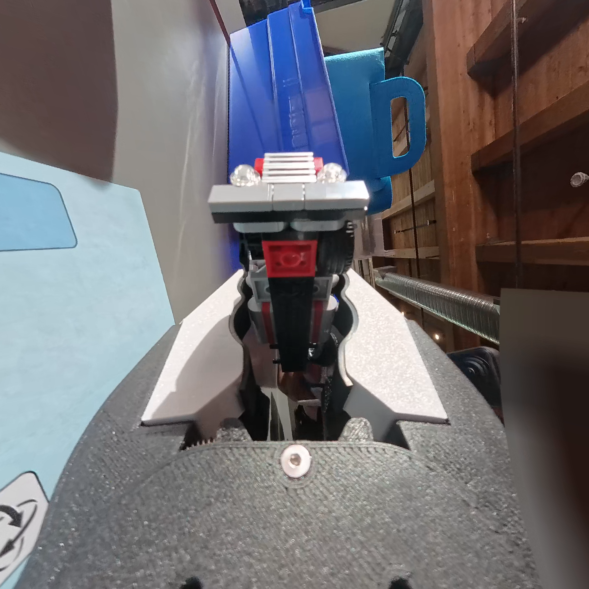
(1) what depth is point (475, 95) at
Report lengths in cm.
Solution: 324.6
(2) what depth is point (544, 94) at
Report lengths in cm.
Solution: 253.5
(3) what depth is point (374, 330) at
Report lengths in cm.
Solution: 8.8
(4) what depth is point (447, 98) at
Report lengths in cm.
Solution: 327.6
